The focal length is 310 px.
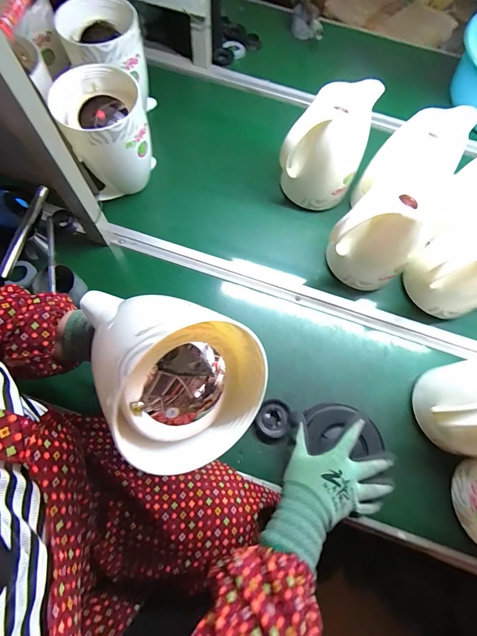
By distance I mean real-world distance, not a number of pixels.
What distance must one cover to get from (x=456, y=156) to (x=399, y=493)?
61.3cm

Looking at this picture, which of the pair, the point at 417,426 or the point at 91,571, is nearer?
the point at 91,571

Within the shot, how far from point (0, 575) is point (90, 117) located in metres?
0.613

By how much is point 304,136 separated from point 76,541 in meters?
0.670

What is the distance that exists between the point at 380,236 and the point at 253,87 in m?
0.582

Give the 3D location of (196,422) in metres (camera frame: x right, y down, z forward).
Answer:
(-0.044, 0.108, 0.320)

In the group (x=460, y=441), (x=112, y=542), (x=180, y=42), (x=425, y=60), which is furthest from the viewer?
(x=425, y=60)

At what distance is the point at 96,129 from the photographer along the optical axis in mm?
497

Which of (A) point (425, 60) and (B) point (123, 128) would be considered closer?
(B) point (123, 128)

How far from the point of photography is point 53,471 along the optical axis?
0.280 metres

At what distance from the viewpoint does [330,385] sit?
0.596 m

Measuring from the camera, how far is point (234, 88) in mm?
810

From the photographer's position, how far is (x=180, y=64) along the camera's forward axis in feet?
2.648

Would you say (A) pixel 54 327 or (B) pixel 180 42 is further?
(B) pixel 180 42

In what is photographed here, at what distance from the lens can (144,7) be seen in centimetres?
69.5

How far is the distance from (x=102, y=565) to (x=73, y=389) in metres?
0.297

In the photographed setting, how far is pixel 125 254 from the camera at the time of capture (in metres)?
0.657

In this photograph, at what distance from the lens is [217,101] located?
2.607 feet

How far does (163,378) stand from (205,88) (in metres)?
0.818

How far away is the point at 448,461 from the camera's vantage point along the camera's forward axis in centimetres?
55.1

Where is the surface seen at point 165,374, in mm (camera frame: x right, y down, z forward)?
(-75, 58, 315)

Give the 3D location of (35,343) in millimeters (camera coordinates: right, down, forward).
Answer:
(-249, 31, 378)

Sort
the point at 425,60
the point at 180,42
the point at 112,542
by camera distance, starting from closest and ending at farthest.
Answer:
the point at 112,542 < the point at 180,42 < the point at 425,60
